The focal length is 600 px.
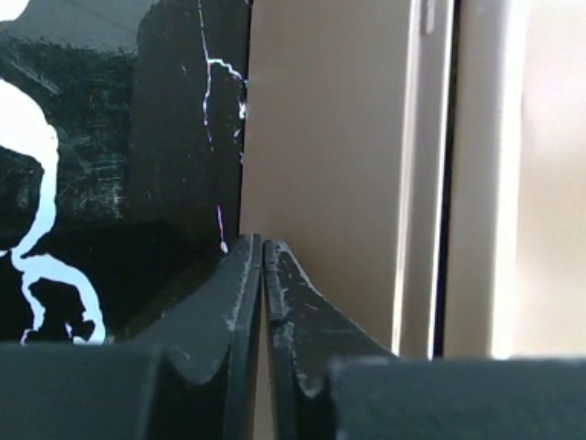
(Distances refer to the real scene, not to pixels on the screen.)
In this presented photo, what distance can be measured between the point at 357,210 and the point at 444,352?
0.120 ft

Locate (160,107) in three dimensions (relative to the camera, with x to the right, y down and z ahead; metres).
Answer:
(-0.033, -0.028, 0.144)

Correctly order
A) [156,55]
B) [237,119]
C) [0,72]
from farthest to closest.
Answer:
[237,119]
[156,55]
[0,72]

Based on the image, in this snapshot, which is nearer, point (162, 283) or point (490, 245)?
point (490, 245)

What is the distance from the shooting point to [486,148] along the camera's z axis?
0.415ft

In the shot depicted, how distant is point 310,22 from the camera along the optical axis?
0.146 meters

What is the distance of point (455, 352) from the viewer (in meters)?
0.133

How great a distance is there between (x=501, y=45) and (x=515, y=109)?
0.045 ft

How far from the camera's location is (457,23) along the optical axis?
0.425 ft

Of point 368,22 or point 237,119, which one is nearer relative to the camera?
point 368,22

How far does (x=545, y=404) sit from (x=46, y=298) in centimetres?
11.5

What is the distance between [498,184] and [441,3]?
0.040 meters

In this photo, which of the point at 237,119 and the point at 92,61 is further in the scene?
the point at 237,119

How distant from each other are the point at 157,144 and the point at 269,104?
0.032 metres

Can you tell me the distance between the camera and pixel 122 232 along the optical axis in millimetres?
140

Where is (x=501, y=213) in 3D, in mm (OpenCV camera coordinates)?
(44, -2, 126)

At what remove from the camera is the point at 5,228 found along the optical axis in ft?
0.392

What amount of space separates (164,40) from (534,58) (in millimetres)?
86

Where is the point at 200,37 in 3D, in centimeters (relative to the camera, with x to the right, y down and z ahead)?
(-2.4, -4.7, 15.1)

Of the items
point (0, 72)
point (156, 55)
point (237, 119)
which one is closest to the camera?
point (0, 72)

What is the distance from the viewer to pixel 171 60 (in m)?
0.145

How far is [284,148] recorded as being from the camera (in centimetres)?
15.3

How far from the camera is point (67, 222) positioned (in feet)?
0.425
